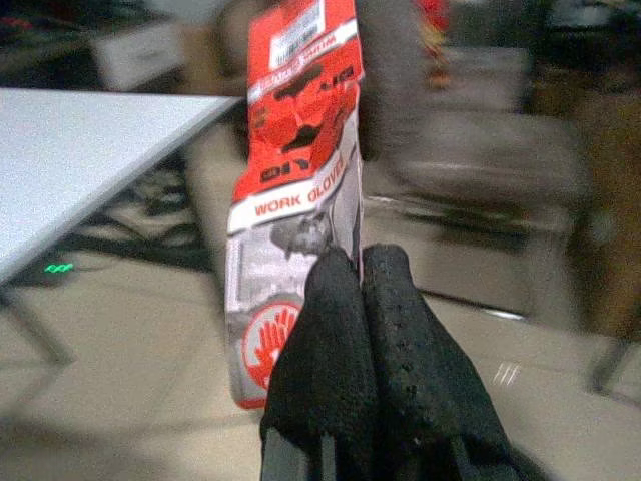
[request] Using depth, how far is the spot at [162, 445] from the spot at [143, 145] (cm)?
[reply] roughly 72.8 centimetres
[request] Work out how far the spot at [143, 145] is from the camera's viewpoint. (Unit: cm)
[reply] roughly 45.2 centimetres
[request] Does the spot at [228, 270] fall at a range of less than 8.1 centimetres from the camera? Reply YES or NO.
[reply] NO
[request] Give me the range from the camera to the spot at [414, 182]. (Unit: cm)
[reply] roughly 98.5 centimetres
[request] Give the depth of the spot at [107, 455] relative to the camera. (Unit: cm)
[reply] roughly 87.8 centimetres
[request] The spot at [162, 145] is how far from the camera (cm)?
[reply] roughly 45.6 centimetres
